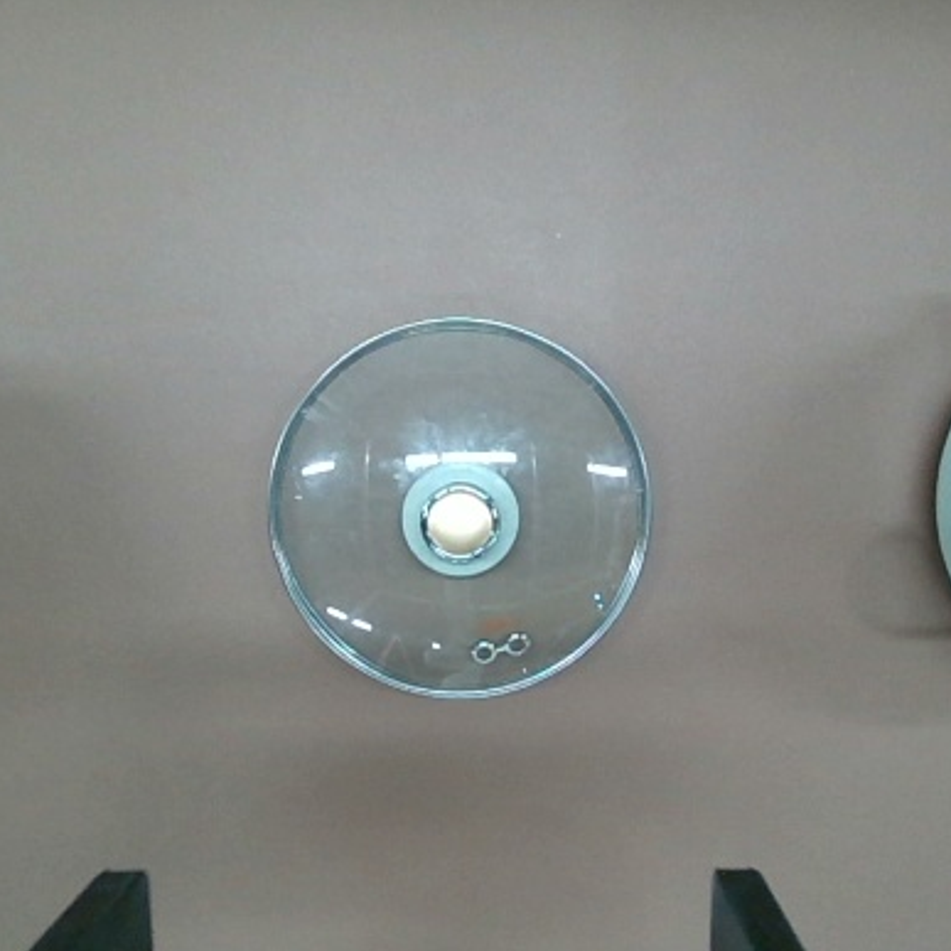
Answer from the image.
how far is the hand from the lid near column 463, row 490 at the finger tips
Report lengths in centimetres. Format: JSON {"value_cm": 39.7}
